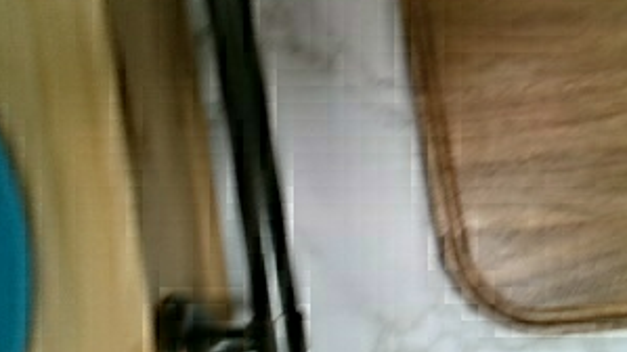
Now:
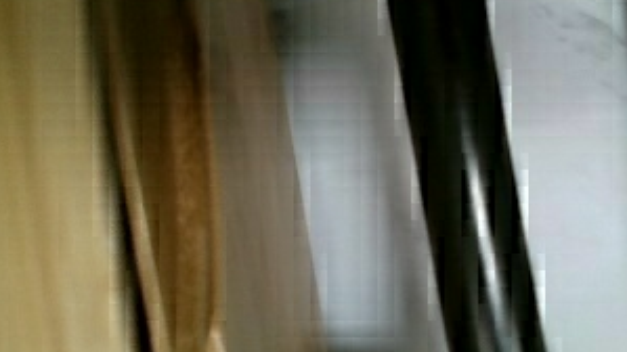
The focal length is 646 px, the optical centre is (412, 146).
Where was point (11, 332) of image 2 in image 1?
[90, 233]
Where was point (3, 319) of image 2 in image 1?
[87, 228]
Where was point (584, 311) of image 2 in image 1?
[387, 275]
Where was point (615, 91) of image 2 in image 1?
[405, 149]
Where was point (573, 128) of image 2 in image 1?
[381, 170]
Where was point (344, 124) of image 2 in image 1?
hidden
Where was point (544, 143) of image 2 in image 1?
[365, 179]
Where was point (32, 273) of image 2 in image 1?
[99, 211]
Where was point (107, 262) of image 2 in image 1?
[127, 207]
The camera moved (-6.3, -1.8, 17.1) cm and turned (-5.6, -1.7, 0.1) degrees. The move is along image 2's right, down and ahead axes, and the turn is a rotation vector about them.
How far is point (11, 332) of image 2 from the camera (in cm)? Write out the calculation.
Same point in image 1: (90, 233)
Lens distortion: small
Corrected for the turn = (90, 233) rotated by (5.6, 1.7, -0.1) degrees = (116, 169)
Parallax in y = 169 - 332 = -163 px
Pixels from centre = 169 - 146 = 23 px
Depth = (focal length * move down - pixels from centre * move ahead) / parallax = (646 * (-1.8) - 23 * 17.1) / (-163) = (-1162.8 - 393.3) / (-163) = -1556.1 / (-163) = 9.5 cm
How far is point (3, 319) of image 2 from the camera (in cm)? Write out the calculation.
Same point in image 1: (87, 228)
Lens distortion: small
Corrected for the turn = (87, 228) rotated by (5.6, 1.7, -0.1) degrees = (113, 164)
Parallax in y = 164 - 319 = -155 px
Pixels from centre = 164 - 146 = 18 px
Depth = (focal length * move down - pixels from centre * move ahead) / parallax = (646 * (-1.8) - 18 * 17.1) / (-155) = (-1162.8 - 307.8) / (-155) = -1470.6 / (-155) = 9.5 cm
